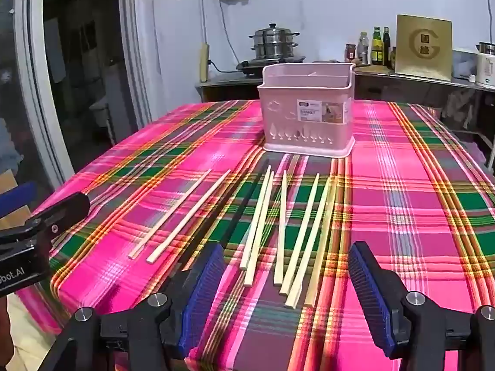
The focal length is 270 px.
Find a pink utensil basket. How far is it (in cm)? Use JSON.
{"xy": [306, 101], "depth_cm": 38.5}
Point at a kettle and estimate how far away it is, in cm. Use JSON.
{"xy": [488, 74], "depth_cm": 95.9}
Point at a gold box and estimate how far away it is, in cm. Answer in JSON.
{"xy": [423, 39], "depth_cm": 101.3}
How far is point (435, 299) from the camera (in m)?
0.174
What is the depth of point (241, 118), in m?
0.634
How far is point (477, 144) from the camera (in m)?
1.348
